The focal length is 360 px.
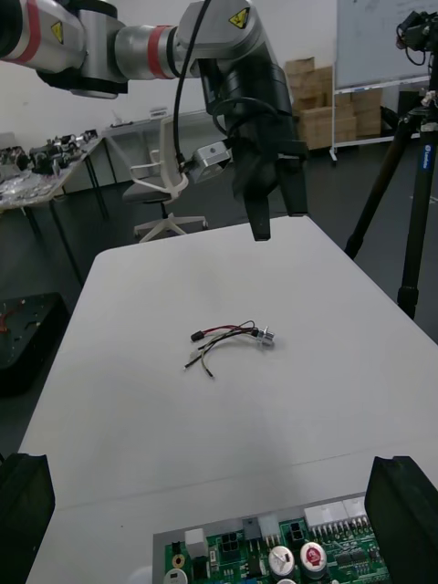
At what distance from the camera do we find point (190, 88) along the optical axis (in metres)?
4.292

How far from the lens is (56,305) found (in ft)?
6.726

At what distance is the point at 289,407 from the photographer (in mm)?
564

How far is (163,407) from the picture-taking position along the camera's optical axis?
1.980 feet

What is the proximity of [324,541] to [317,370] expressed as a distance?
1.224 ft

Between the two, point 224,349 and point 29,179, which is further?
point 29,179

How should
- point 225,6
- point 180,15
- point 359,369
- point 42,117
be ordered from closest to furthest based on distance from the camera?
point 225,6, point 359,369, point 180,15, point 42,117

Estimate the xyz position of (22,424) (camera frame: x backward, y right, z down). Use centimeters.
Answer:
(-153.9, -82.9, 57.1)

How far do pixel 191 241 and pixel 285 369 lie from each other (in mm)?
667

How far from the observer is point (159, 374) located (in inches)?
26.47

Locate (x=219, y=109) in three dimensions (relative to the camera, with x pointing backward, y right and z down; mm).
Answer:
(-439, 7, -226)

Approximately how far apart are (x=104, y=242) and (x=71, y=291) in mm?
856

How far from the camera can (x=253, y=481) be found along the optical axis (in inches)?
18.57

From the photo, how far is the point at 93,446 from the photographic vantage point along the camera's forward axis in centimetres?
55.7

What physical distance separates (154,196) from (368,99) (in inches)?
127.91

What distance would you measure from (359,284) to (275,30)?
14.592 ft

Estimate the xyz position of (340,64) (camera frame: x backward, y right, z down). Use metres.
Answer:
(-3.754, 1.343, -2.422)

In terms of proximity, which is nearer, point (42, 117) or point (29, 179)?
point (29, 179)

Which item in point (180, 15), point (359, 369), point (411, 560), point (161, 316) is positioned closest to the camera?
point (411, 560)

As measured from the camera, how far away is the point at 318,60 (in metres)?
4.255

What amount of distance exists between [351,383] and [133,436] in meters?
0.361

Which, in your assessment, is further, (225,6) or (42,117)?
(42,117)

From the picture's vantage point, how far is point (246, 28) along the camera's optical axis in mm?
399
